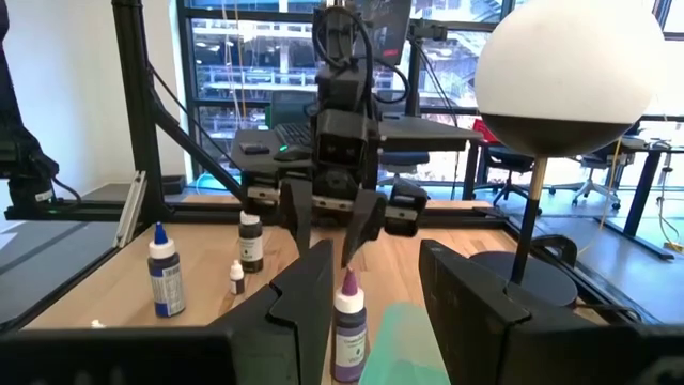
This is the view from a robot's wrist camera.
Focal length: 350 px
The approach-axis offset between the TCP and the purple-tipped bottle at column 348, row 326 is 16.1 cm.
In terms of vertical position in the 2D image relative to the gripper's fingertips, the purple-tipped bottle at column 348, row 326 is further down.
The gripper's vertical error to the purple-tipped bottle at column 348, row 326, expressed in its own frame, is 17.1 cm down.
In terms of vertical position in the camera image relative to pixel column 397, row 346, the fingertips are further up.
